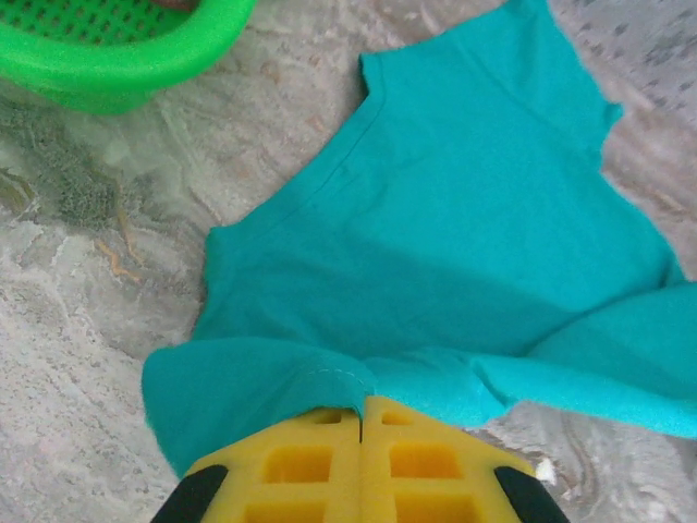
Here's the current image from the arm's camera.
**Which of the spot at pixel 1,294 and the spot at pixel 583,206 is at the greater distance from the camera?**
the spot at pixel 583,206

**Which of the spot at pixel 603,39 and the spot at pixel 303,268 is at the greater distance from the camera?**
the spot at pixel 603,39

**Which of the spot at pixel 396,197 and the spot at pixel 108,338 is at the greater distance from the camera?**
the spot at pixel 396,197

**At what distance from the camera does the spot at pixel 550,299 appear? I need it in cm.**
approx. 33.7cm

